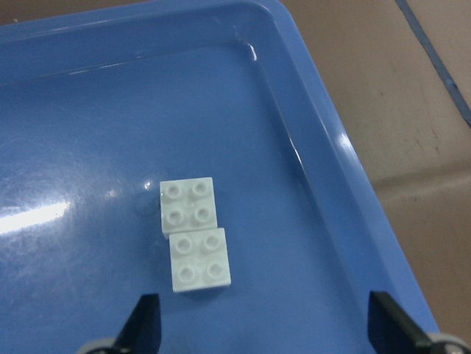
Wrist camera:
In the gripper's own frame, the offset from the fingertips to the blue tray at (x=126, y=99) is 0.092 m left, 0.106 m up and 0.096 m forward.
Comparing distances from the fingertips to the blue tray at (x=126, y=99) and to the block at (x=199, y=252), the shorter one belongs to the block.
